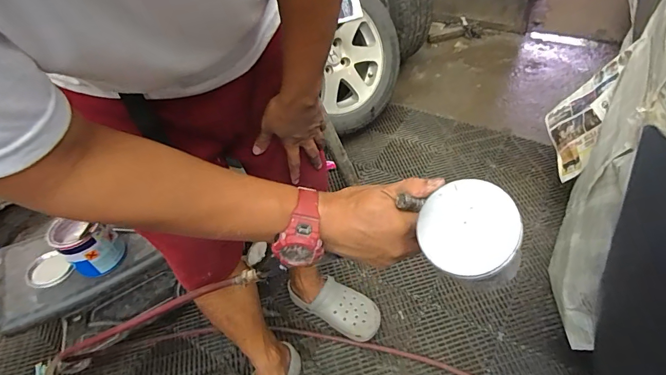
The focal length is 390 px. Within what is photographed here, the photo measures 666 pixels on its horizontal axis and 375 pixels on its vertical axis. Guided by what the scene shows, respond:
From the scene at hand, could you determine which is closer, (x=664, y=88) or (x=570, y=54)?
(x=664, y=88)

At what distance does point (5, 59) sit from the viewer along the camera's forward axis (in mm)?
245

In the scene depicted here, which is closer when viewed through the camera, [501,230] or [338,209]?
[501,230]

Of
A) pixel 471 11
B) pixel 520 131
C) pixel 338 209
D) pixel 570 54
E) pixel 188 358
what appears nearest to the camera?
pixel 338 209

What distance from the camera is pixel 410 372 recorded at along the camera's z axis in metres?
0.962

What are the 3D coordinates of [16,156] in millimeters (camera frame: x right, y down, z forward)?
(-206, -20, 267)

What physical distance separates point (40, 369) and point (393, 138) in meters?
1.341

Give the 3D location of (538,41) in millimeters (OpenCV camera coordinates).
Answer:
(1093, -774, 2020)

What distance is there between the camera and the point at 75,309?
0.893 metres

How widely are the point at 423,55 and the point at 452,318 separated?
4.897 ft

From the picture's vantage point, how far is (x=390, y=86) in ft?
4.991

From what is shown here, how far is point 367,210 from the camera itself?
397mm

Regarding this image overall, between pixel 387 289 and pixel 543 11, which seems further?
pixel 543 11

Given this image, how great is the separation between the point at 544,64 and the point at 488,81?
322 millimetres

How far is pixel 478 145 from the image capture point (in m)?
1.510

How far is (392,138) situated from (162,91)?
1.173 metres

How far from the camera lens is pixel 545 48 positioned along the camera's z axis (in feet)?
6.464

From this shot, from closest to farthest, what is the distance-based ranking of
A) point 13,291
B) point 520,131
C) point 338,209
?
point 338,209 → point 13,291 → point 520,131

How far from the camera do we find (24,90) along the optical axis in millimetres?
258

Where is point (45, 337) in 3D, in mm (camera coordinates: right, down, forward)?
(-829, 435, 1181)

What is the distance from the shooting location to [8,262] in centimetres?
95.1

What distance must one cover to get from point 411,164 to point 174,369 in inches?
40.42

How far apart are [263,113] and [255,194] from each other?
248mm
